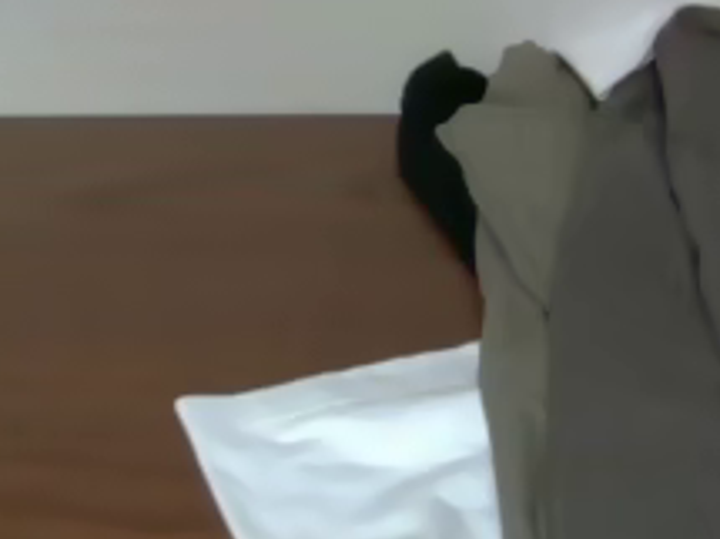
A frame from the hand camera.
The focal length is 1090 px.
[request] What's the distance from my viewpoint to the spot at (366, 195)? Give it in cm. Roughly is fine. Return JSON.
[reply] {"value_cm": 53}
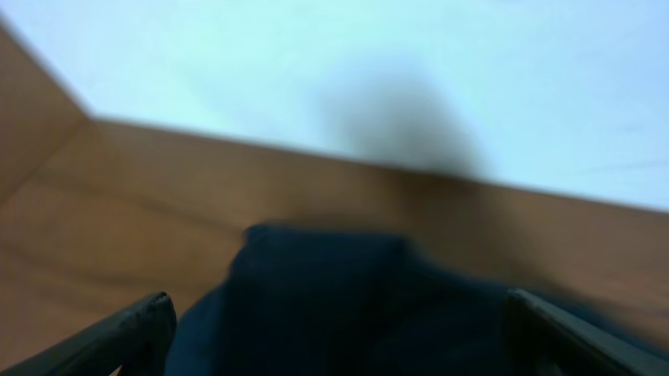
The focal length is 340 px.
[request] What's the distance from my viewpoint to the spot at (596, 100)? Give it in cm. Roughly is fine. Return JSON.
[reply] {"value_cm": 17}
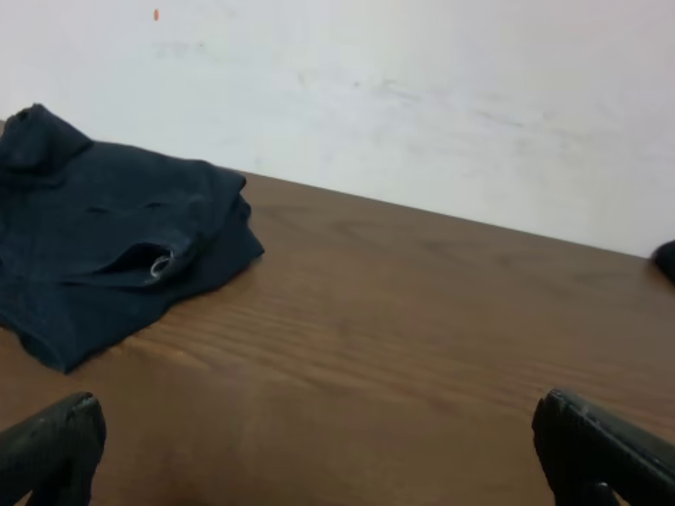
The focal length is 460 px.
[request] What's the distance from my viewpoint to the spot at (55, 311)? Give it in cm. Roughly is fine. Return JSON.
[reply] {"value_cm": 29}
